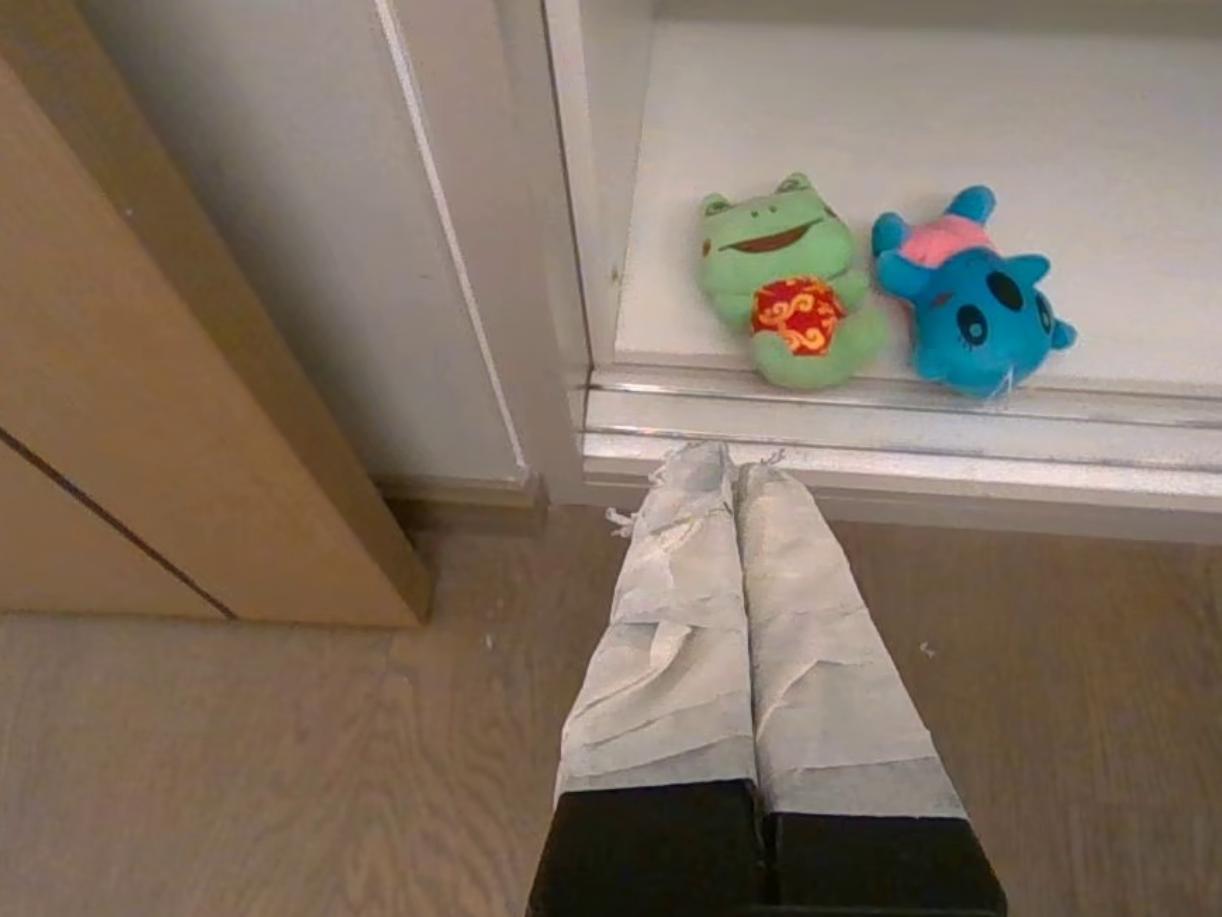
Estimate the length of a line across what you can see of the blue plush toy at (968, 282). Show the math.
True size ≈ 15.3 cm
Edges: (941, 217), (1011, 386)
Apparent size = sqrt((1011 - 941)^2 + (386 - 217)^2) = 183 px
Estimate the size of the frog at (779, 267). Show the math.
True size ≈ 16.8 cm
Edges: (752, 198), (826, 387)
Apparent size = sqrt((826 - 752)^2 + (387 - 198)^2) = 203 px
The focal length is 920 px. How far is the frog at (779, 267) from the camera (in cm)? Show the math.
Distance = focal length * true size / apparent size = 920 * 16.8 / 203 = 76.1 cm
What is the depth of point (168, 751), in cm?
72.2
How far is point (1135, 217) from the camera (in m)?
0.830
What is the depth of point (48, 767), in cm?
71.8
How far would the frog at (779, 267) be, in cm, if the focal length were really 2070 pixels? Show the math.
Distance = focal length * true size / apparent size = 2070 * 16.8 / 203 = 171.3 cm
